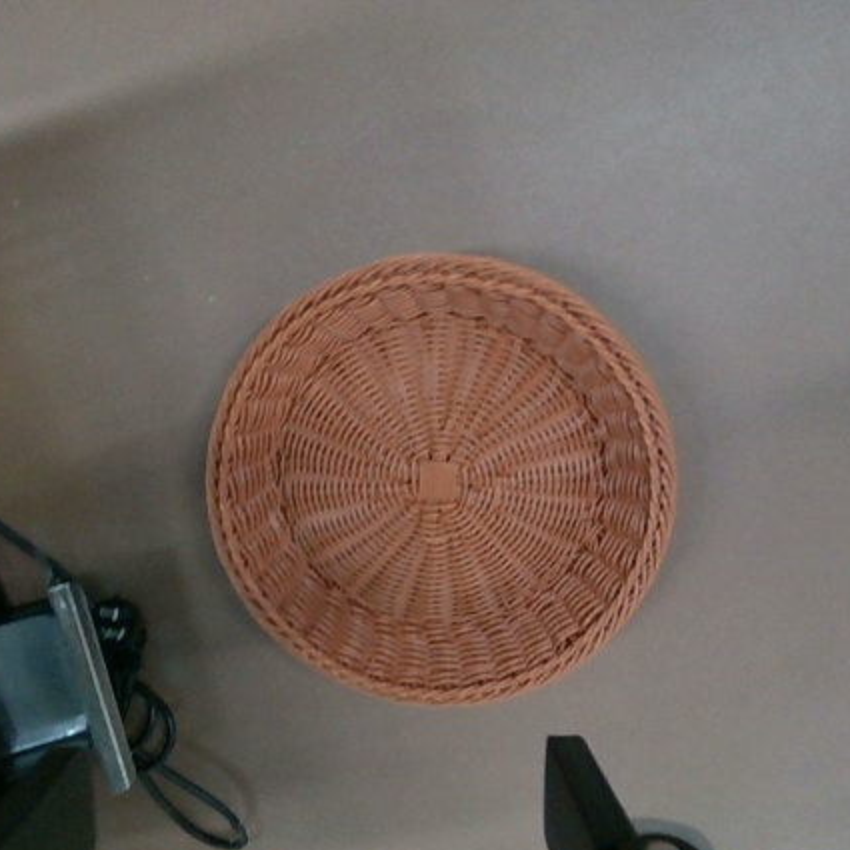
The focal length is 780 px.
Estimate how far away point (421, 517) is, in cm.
53.5
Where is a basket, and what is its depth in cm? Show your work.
Pixel: (445, 475)
Edge pixels: (209, 479), (675, 479)
Size in pixels = 675 - 209 = 466 px
Real size: about 28.8 cm
Distance = focal length * real size / size in pixels = 780 * 28.8 / 466 = 48.2 cm
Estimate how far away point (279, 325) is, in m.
0.46
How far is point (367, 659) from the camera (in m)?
0.54
